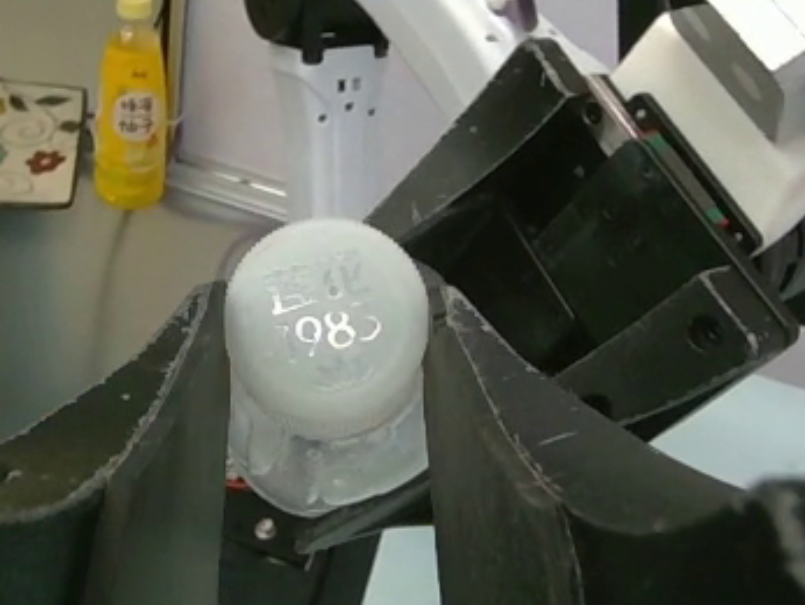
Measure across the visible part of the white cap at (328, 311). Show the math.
True span ≈ 3.5 cm
Endpoints: (328, 219), (328, 438)
Apparent span = 438 - 219 = 219 px
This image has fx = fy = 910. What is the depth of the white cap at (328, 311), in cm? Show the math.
Distance from the camera = focal length × true span / apparent span = 910 × 3.5 / 219 = 14.5 cm
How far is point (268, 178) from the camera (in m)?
0.963
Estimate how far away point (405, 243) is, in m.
0.268
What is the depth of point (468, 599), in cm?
9.7
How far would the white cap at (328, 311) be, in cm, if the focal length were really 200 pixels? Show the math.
Distance from the camera = focal length × true span / apparent span = 200 × 3.5 / 219 = 3.2 cm
